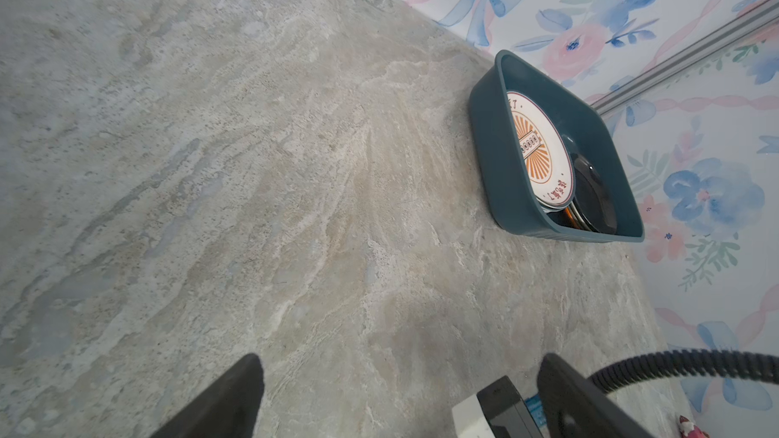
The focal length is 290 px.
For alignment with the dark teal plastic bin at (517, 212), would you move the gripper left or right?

right

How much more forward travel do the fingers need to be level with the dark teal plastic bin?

23.2 cm

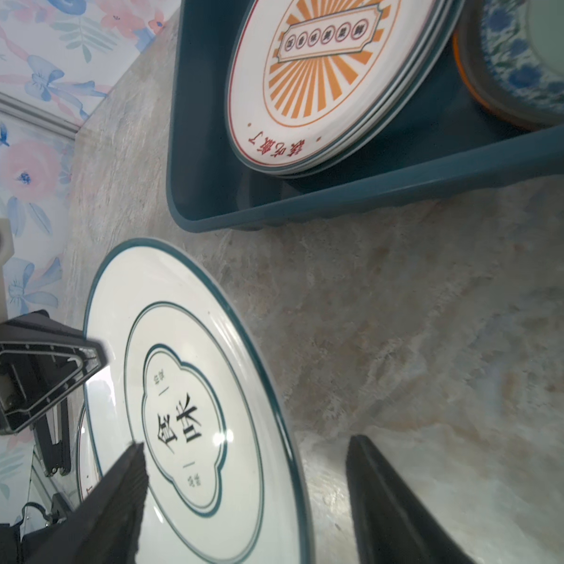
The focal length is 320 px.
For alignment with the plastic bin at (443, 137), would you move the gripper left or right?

right

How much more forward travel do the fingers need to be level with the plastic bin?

13.0 cm

